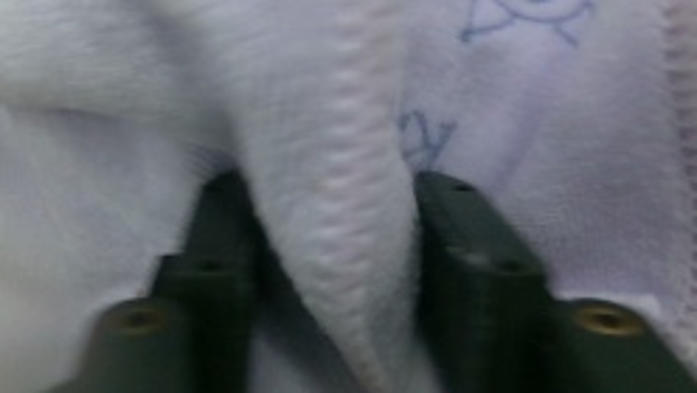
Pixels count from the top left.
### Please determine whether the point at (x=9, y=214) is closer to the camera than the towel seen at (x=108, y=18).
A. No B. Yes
A

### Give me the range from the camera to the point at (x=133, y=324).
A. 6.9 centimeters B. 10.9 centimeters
A

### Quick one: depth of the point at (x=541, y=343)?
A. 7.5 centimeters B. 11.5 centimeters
A

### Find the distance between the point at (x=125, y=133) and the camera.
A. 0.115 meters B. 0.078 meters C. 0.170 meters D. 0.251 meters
A

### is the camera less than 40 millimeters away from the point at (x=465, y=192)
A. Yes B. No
B

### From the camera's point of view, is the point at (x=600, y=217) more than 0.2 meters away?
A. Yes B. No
B

